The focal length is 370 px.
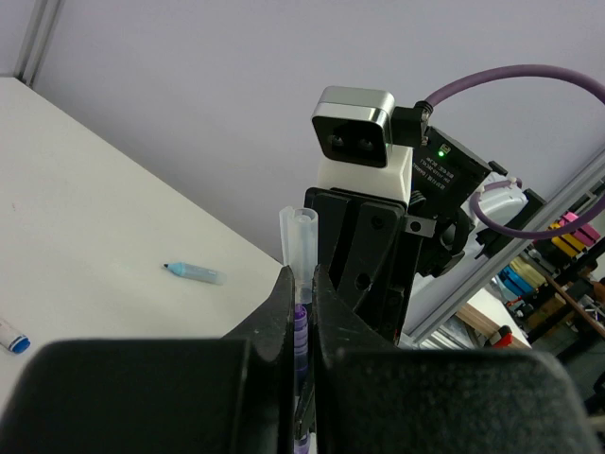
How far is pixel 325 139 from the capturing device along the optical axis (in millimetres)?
212

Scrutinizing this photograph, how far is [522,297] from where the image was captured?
13.980ft

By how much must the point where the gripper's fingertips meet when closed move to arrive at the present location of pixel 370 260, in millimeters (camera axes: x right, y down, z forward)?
(35, -1, 51)

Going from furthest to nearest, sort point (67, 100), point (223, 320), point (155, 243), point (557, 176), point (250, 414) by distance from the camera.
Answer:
point (67, 100)
point (557, 176)
point (155, 243)
point (223, 320)
point (250, 414)

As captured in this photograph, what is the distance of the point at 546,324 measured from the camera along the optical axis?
4041 millimetres

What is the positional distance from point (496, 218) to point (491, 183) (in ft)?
0.149

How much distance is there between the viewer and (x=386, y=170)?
213 mm

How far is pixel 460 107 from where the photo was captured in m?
0.681

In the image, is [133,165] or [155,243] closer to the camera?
[155,243]

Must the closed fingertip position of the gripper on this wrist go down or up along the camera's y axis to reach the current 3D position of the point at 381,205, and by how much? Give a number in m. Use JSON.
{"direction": "up", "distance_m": 0.031}

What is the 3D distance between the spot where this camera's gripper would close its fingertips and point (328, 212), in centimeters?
6.8

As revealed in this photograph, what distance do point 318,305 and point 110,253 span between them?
1.634 feet

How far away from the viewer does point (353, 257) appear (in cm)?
20.3

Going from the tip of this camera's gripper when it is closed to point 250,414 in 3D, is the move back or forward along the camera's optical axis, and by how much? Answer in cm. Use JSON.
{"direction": "back", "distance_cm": 10.7}

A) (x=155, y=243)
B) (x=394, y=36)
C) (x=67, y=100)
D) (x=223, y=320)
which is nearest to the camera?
(x=223, y=320)

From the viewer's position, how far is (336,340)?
0.078m

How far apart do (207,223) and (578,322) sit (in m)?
4.624

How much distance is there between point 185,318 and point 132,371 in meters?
0.511

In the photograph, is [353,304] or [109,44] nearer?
[353,304]

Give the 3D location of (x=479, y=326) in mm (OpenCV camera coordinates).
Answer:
(511, 292, 1093)

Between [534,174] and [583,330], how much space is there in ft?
14.298

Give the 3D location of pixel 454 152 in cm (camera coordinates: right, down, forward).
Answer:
(10.1, -5.2, 25.4)

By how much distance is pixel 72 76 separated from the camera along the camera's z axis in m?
0.764

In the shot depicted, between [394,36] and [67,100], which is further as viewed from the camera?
[67,100]

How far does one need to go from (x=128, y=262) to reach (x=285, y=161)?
0.370m

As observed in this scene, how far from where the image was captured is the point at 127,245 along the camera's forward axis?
1.799ft

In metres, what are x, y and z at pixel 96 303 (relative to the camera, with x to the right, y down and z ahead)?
(-0.254, 0.090, 0.442)
